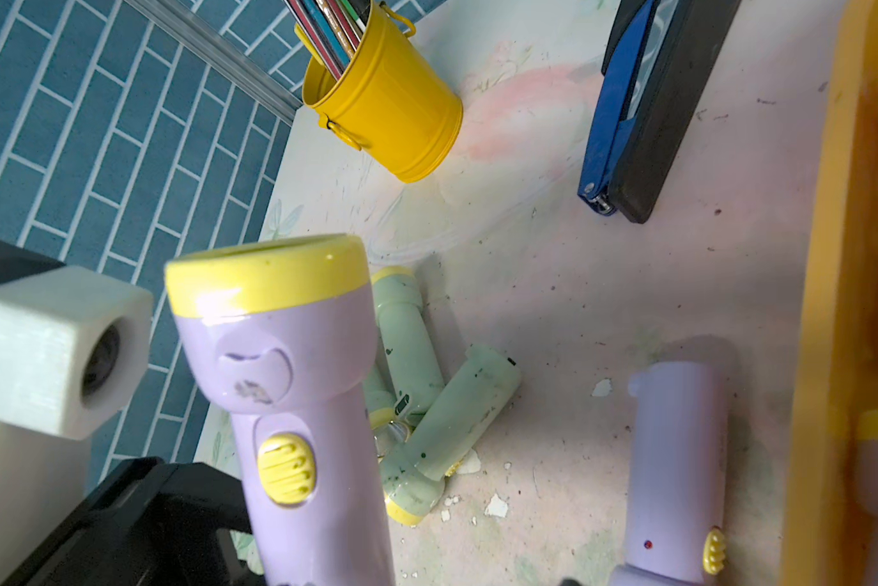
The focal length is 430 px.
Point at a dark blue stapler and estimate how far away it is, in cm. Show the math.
Position in the image: (678, 7)
Endpoints: (605, 56), (700, 95)
Size in pixels = √((700 - 605)² + (95 - 56)²) = 103 px
Actual size ≈ 6.3 cm
Depth = focal length · actual size / size in pixels = 430 · 6.3 / 103 = 26.3 cm
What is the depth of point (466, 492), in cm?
29.4
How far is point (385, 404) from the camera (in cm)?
32.0
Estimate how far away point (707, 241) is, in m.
0.233
